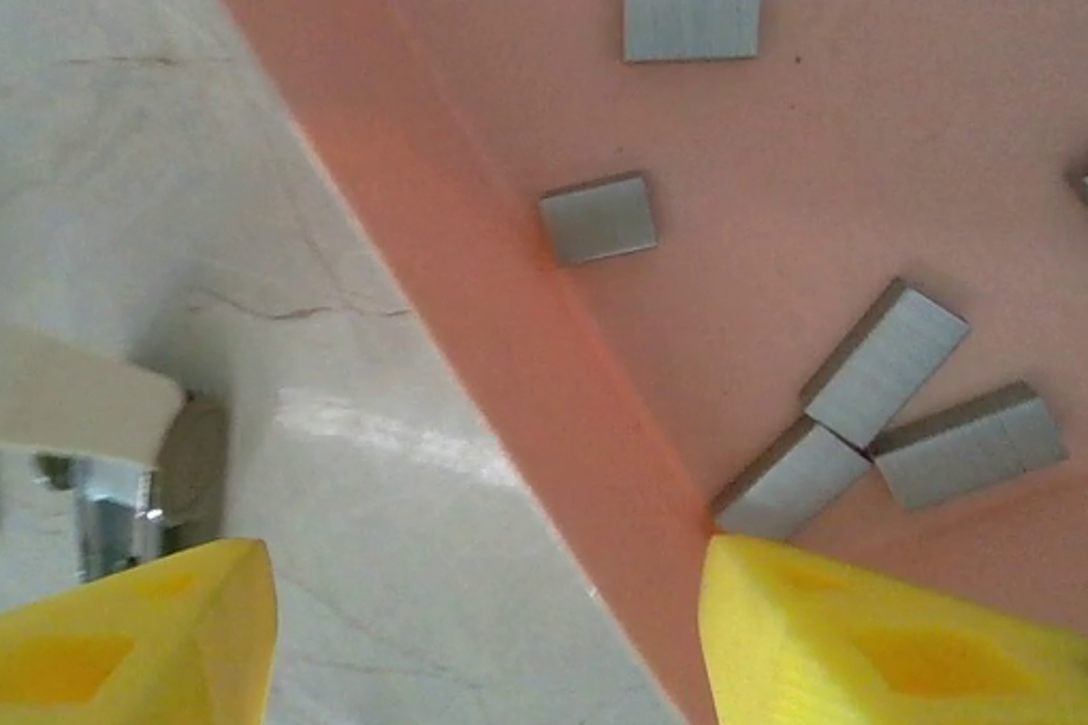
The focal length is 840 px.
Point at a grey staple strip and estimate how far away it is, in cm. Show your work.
Pixel: (999, 436)
Opposite edges: (952, 407), (983, 487)
Apparent span = sqrt((983 - 952)^2 + (487 - 407)^2) = 86 px
Actual span ≈ 1.5 cm
Distance = focal length * actual span / apparent span = 840 * 1.5 / 86 = 14.7 cm
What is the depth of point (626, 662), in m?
0.17
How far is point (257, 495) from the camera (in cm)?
17.8
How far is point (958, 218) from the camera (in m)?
0.13
